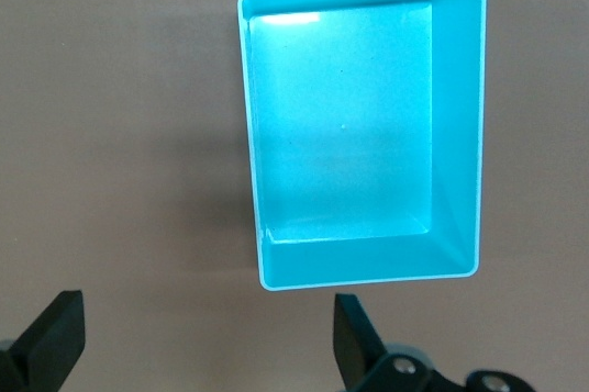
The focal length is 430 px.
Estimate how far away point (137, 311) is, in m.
0.586
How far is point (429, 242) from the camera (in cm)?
53.8
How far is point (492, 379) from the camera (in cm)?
9.7
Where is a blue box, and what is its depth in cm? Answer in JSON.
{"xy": [364, 71], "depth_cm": 52.2}
